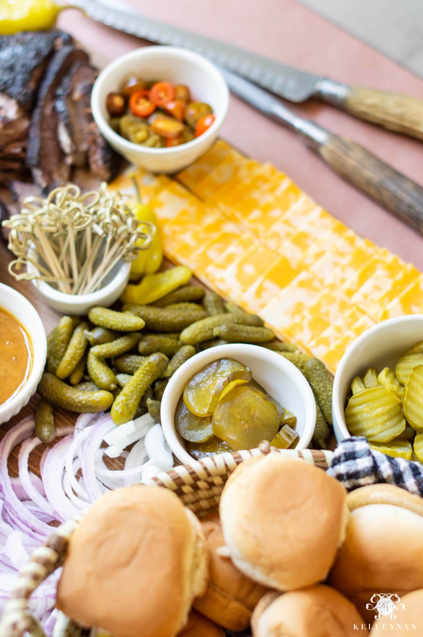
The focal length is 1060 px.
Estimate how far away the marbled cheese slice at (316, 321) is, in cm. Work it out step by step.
Opposite edges: (291, 338), (343, 300)
Physical size ≈ 4.2 cm
Size in pixels = sqrt((343 - 291)^2 + (338 - 300)^2) = 64 px
Distance = focal length * physical size / size in pixels = 1060 * 4.2 / 64 = 69.6 cm
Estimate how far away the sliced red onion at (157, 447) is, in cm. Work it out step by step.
Opposite edges: (151, 427), (168, 469)
Physical size ≈ 2.8 cm
Size in pixels = sqrt((168 - 151)^2 + (469 - 427)^2) = 45 px
Distance = focal length * physical size / size in pixels = 1060 * 2.8 / 45 = 66.0 cm
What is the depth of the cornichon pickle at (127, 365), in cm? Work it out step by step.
Opposite edges: (112, 359), (142, 364)
Physical size ≈ 1.9 cm
Size in pixels = sqrt((142 - 112)^2 + (364 - 359)^2) = 30 px
Distance = focal length * physical size / size in pixels = 1060 * 1.9 / 30 = 67.1 cm
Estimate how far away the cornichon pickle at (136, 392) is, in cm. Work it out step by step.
Opposite edges: (161, 353), (114, 423)
Physical size ≈ 5.2 cm
Size in pixels = sqrt((161 - 114)^2 + (423 - 353)^2) = 84 px
Distance = focal length * physical size / size in pixels = 1060 * 5.2 / 84 = 65.6 cm
